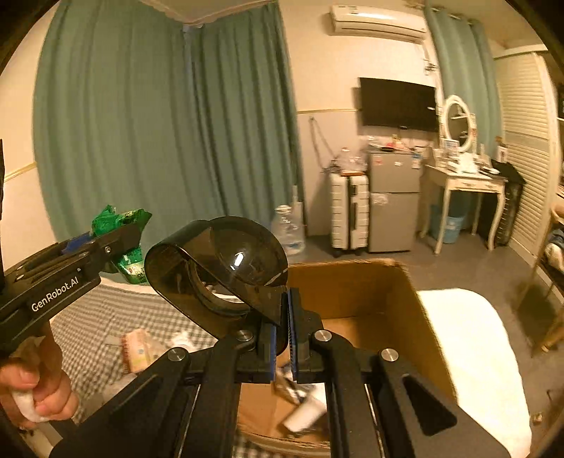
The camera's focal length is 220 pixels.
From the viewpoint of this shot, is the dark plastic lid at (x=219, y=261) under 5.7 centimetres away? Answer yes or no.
No.

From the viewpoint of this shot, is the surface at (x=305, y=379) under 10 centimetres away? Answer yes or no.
Yes.

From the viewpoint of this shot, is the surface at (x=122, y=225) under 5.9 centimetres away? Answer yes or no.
No.

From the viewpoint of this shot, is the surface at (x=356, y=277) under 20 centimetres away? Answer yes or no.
No.

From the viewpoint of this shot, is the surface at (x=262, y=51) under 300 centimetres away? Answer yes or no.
Yes.

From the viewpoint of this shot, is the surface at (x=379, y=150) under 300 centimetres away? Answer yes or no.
Yes.

